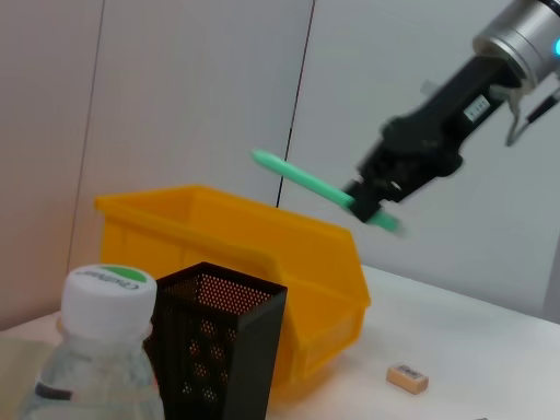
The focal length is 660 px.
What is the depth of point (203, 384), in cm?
41.4
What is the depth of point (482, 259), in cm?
91.8
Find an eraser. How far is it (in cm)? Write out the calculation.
Pixel: (405, 376)
Opposite edges: (388, 368), (427, 387)
Apparent size = sqrt((427 - 388)^2 + (387 - 368)^2) = 43 px
True size: about 3.7 cm
Distance from the camera = focal length * true size / apparent size = 660 * 3.7 / 43 = 56.8 cm
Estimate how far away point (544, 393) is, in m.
0.642
